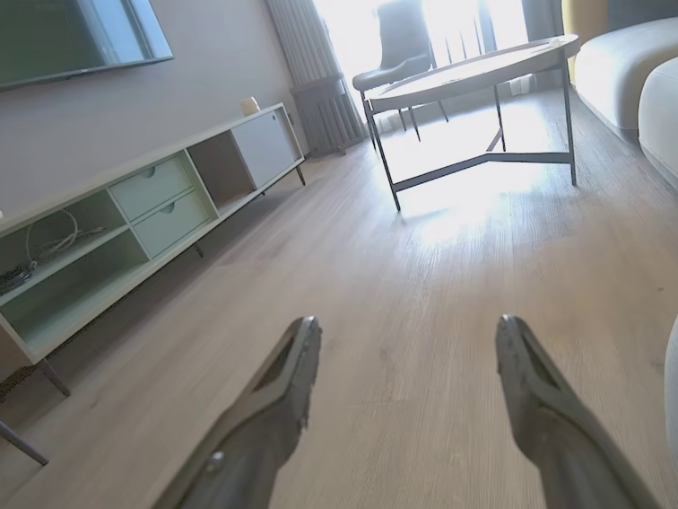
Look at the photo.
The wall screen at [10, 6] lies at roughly 179cm from the camera.
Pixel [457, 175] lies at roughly 190cm from the camera.
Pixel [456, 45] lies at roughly 331cm from the camera.
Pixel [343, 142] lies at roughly 335cm from the camera.
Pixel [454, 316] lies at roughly 102cm from the camera.
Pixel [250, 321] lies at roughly 139cm from the camera.
